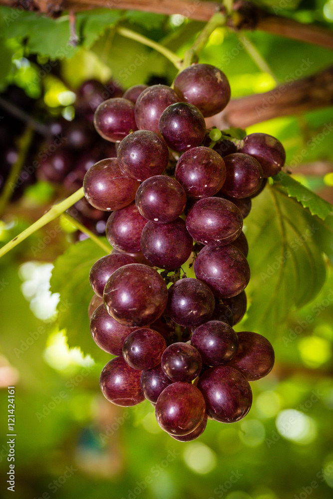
The real-world width of the purple grape @ (135, 295) is close to 2.1 centimeters.
